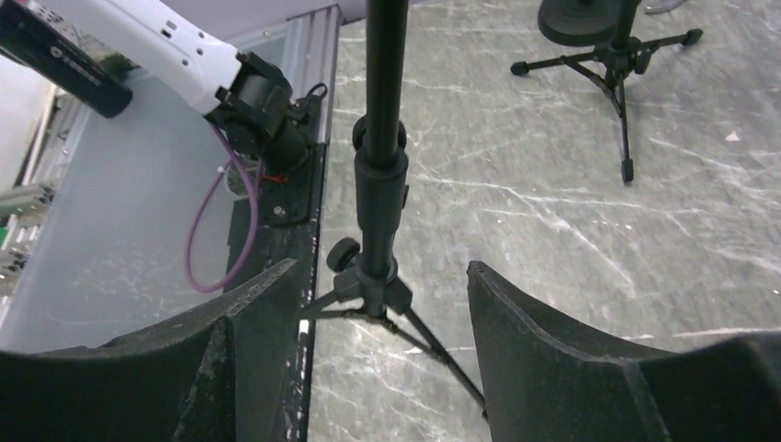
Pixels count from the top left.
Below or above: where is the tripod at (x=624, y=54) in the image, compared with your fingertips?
Above.

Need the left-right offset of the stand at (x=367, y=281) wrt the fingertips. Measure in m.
Left: 0.011 m.

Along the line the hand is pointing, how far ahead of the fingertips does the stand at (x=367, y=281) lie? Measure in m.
0.029 m.

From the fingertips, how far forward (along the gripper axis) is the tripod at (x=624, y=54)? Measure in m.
0.284 m.

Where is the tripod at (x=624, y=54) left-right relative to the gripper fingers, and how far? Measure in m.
Right: 0.223 m.

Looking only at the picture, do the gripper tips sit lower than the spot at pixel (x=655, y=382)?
No.

